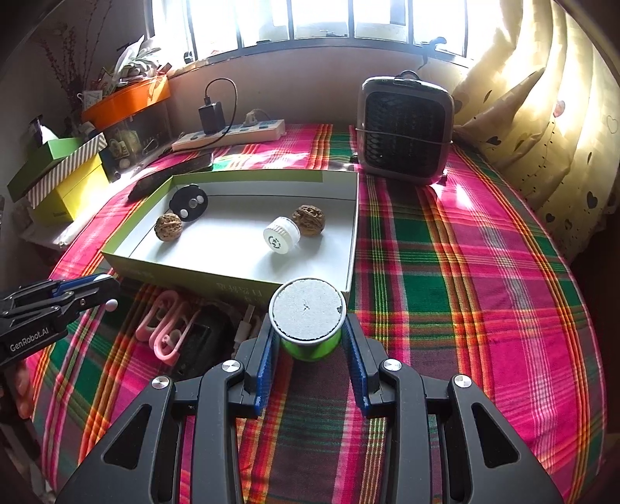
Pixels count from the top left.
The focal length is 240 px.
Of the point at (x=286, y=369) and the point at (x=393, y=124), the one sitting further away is the point at (x=393, y=124).
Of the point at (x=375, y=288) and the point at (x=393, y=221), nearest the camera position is the point at (x=375, y=288).
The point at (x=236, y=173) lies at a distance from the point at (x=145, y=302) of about 171 mm.
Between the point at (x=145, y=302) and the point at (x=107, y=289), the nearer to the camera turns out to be the point at (x=107, y=289).
